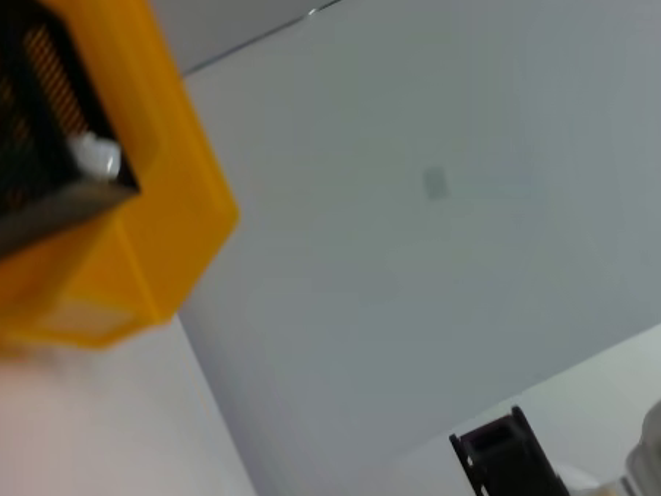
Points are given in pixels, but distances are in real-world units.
the spot at pixel (259, 471) to the spot at pixel (650, 262) dist:
399mm
the spot at pixel (186, 13) to the spot at pixel (243, 454) straight line:
391mm
line length the spot at pixel (487, 376) to the spot at pixel (278, 220):
239mm
the spot at pixel (278, 220) range from camera:
833mm
the spot at pixel (243, 454) depth (from camera):
816mm
the spot at pixel (259, 471) range from camera:
814mm
